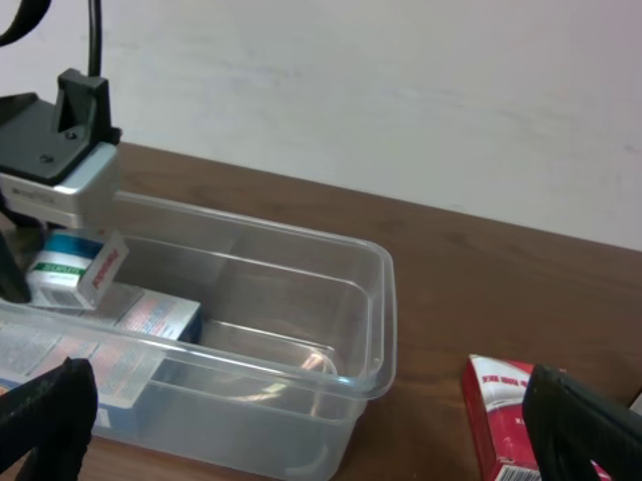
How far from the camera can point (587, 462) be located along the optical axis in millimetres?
83

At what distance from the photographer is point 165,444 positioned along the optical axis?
25.1cm

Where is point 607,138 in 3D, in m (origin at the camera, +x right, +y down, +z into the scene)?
(0.346, -0.124, 0.529)

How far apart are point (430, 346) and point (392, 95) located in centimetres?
32.1

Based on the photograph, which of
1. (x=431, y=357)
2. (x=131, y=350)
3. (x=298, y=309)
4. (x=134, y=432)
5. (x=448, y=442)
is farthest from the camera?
(x=431, y=357)

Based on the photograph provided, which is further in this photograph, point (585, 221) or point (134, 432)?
point (585, 221)

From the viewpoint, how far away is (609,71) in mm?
495

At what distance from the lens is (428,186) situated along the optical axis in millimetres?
594

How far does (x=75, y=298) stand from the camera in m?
0.255

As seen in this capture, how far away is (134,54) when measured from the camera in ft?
1.868

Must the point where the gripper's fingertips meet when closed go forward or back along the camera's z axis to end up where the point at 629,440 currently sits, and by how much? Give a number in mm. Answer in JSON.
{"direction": "back", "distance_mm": 28}

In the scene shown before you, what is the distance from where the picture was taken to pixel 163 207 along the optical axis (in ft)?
1.020

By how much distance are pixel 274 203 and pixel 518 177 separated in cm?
31.7

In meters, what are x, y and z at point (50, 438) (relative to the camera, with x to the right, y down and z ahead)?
(-0.051, 0.038, 0.080)

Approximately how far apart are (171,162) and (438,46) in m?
0.379

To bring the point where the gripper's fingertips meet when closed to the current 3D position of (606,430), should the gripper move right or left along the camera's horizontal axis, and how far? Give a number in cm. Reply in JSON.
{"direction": "right", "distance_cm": 5.0}

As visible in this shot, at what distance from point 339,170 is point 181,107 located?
0.775 feet

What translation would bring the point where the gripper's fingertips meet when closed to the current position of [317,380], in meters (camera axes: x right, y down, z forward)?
(0.001, 0.030, 0.106)

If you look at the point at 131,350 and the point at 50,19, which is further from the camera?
the point at 50,19

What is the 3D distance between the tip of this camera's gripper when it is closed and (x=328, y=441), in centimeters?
15.2

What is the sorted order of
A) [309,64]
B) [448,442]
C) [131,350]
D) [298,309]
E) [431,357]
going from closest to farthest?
[131,350] < [448,442] < [298,309] < [431,357] < [309,64]

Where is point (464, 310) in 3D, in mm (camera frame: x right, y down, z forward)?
(139, 68, 423)

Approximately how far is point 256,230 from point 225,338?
95 millimetres

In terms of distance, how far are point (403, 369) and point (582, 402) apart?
0.278 meters

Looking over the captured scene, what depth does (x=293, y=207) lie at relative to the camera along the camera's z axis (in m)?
0.545

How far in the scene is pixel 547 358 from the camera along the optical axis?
38.1cm

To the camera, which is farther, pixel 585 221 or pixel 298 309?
pixel 585 221
